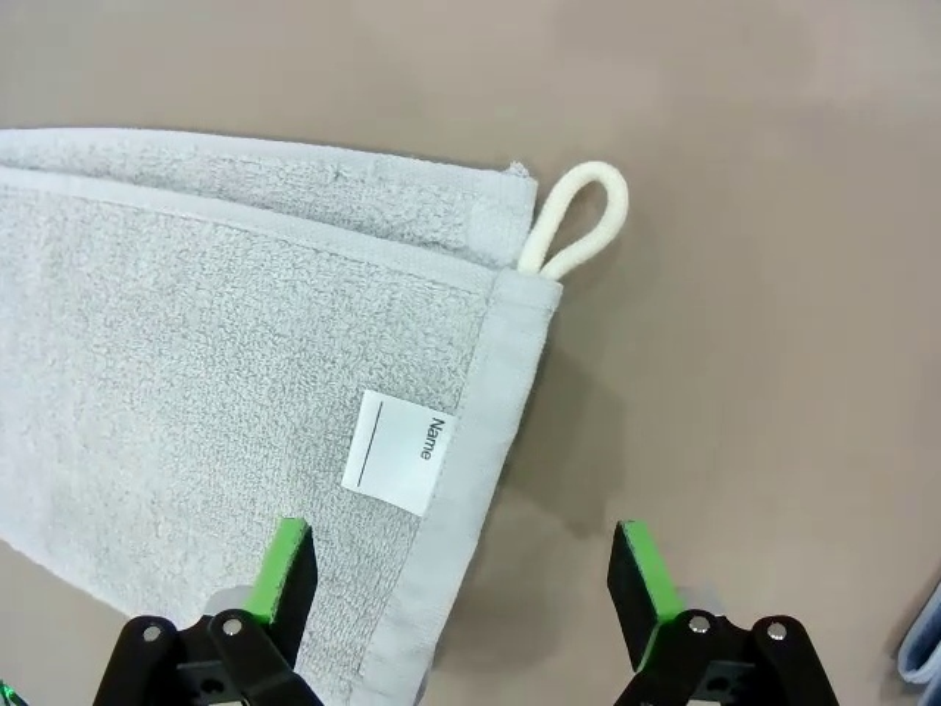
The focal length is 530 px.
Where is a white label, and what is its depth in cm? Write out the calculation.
Pixel: (400, 437)
Endpoints: (354, 439), (440, 467)
Span in pixels = √((440 − 354)² + (467 − 439)²) = 90 px
Physical span ≈ 2.7 cm
Distance from the camera = focal length × physical span / span in pixels = 530 × 2.7 / 90 = 15.9 cm
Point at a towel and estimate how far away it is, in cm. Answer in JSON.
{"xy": [203, 349], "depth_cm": 15.3}
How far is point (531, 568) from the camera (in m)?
0.16
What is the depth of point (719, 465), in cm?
14.7
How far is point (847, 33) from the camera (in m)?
0.11
